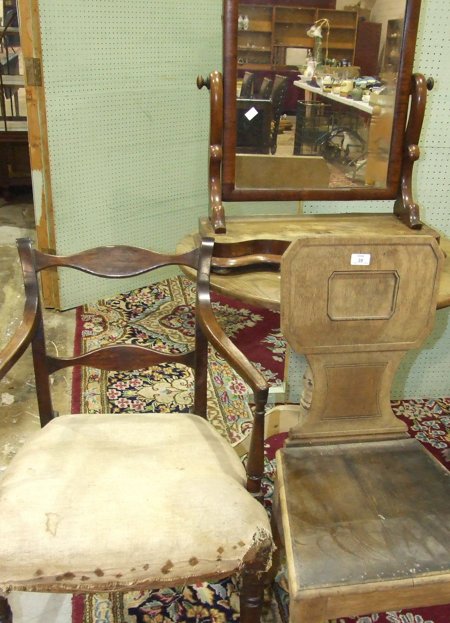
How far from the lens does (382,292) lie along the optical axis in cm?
151

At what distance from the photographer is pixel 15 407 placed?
268 cm

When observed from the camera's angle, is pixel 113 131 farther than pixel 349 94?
Yes

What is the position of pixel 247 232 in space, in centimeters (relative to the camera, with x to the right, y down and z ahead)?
(7, -23, 192)

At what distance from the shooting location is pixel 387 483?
146cm

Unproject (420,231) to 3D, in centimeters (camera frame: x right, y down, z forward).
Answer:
(60, -25, 202)

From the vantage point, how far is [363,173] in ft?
6.83

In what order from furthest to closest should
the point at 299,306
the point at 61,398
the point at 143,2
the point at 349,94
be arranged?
the point at 143,2 → the point at 61,398 → the point at 349,94 → the point at 299,306

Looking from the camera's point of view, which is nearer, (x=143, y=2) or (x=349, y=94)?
(x=349, y=94)

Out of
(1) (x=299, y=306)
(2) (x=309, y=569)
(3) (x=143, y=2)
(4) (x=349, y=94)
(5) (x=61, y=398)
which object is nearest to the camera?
(2) (x=309, y=569)

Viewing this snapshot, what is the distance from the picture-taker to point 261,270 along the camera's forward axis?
1.78 meters

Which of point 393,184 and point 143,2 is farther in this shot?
point 143,2

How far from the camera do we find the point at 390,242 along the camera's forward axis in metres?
1.46

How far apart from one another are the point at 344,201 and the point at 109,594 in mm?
1411

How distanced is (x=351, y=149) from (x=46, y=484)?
4.44 ft

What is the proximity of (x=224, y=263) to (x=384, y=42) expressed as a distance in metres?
0.87

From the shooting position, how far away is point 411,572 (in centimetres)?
122

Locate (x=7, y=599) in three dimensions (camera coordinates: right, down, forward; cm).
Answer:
(-43, 57, 129)

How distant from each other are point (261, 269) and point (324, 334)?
333 millimetres

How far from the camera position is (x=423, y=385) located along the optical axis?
9.01ft

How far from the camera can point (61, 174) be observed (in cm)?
333

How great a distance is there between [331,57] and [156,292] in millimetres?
2037

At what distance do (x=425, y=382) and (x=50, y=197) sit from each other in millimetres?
2003
